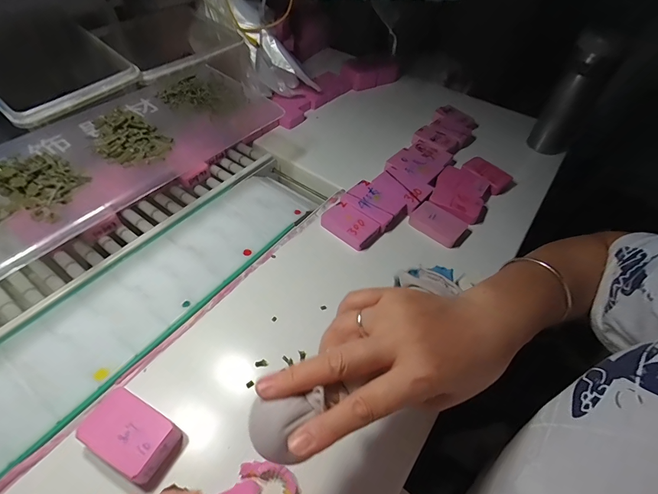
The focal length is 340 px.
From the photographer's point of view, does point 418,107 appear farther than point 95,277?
Yes

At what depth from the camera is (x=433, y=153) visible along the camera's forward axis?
566 mm

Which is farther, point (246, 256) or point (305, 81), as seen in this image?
point (305, 81)

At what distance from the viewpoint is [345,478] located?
0.285 metres

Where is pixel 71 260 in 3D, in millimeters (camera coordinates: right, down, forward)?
(-315, 17, 412)

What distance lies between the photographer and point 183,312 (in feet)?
1.206

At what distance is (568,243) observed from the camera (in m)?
0.348

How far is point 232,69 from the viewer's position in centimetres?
59.5

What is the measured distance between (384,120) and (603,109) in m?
0.406

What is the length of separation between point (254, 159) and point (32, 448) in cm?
44.3

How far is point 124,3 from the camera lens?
565 millimetres

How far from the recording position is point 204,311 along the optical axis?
37.9 cm

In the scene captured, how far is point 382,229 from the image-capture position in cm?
46.5

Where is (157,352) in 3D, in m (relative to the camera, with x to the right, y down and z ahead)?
(-0.175, 0.108, 0.344)

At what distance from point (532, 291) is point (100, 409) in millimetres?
376

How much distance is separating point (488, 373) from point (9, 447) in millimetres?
386

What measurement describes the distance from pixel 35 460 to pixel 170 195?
1.079 feet

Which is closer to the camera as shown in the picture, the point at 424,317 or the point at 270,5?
the point at 424,317

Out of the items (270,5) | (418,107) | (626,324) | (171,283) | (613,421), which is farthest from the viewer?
(418,107)

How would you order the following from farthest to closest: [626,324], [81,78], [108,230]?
[81,78] > [108,230] > [626,324]

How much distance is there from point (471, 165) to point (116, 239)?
53.5 cm

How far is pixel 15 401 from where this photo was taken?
0.303m

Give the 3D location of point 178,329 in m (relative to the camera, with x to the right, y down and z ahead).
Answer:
(-0.161, 0.088, 0.361)
